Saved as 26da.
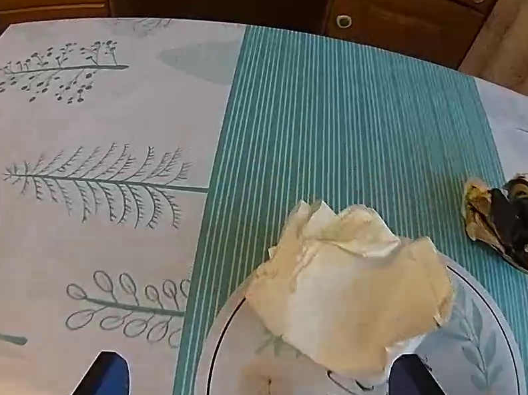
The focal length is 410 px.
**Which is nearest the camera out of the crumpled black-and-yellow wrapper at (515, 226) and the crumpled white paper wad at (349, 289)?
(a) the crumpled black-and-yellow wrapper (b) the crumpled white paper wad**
b

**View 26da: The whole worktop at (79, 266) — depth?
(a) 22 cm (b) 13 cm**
a

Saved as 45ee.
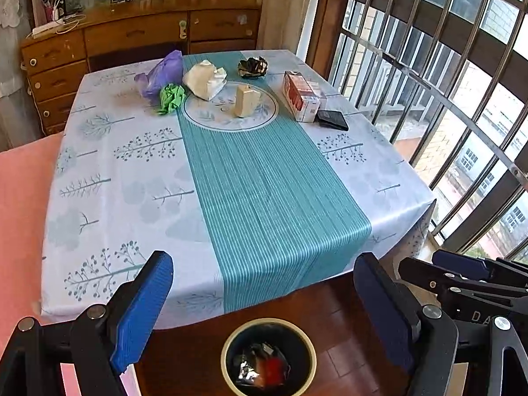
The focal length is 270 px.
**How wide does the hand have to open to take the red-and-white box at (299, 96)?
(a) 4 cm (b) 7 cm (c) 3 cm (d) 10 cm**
b

